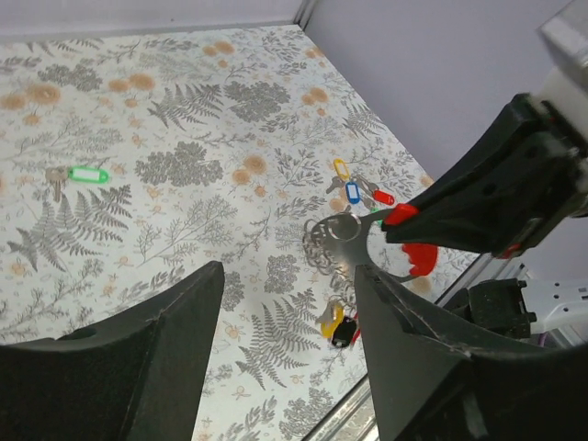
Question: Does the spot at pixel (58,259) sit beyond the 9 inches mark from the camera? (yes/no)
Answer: Yes.

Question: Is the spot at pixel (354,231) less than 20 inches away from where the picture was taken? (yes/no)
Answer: Yes.

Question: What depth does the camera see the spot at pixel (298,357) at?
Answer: 19 inches.

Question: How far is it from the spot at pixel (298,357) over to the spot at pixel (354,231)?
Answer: 11 inches.

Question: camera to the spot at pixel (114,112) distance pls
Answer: 22 inches.

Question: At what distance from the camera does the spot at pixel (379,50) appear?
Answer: 32 inches.

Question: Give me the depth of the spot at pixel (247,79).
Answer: 28 inches.

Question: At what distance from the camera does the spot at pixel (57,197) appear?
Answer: 18 inches.

